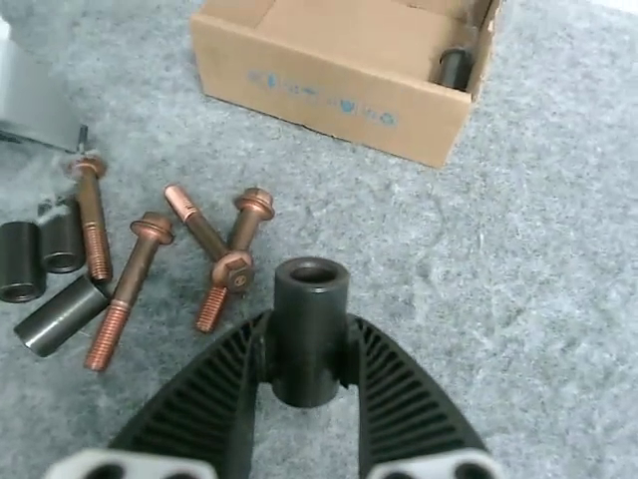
State how much farther from the camera the cardboard box seen at (299, 90) is than the black sleeve seen at (309, 299). (in inches) Reply in plain English.
Approximately 5.3 in.
What's the camera depth reading for the spot at (414, 227)? (in inches) Reply in plain English.
Roughly 9.3 in.
Find the real distance, not the image one, between the cardboard box seen at (299, 90) and the black sleeve seen at (309, 299). (in inches) Reply in plain English.
That's roughly 6.5 in.
Hey, which is nearer the camera, the spot at (335, 172) or the spot at (393, 322)? Reply in plain English.
The spot at (393, 322) is closest.
